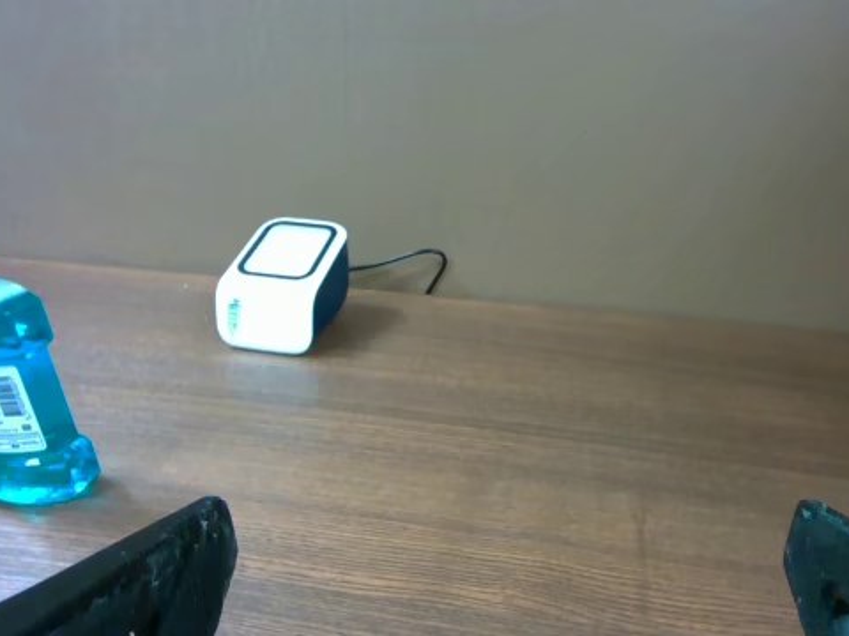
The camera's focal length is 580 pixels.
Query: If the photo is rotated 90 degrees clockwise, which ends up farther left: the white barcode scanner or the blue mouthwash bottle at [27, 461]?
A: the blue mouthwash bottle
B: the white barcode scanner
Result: A
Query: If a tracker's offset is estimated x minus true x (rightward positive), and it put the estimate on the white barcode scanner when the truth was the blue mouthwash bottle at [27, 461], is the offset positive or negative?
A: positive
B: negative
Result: A
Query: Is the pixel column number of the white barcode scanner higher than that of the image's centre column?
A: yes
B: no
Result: B
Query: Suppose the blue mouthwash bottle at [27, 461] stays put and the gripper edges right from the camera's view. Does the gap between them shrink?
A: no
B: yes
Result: A
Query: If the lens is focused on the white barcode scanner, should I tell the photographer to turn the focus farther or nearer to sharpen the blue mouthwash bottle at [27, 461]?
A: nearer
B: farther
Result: A
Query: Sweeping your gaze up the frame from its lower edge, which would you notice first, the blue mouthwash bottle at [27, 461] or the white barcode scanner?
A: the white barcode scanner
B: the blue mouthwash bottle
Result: B
